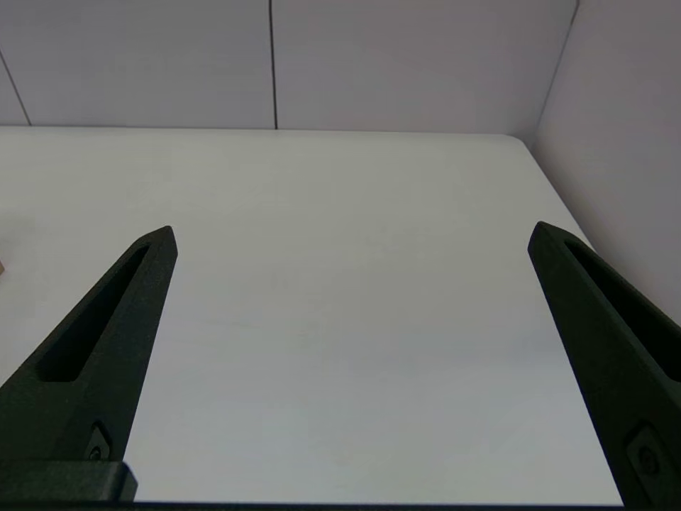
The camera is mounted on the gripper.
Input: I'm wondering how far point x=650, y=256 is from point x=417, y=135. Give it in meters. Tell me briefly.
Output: The estimated distance from point x=650, y=256 to point x=417, y=135 is 0.352 meters.
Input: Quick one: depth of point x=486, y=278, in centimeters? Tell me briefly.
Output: The depth of point x=486, y=278 is 45.2 centimeters.
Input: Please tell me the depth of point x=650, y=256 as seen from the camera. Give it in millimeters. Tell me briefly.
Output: Point x=650, y=256 is at a depth of 444 millimeters.
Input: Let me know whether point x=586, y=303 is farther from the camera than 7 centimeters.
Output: Yes
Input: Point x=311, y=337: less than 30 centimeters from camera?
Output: No
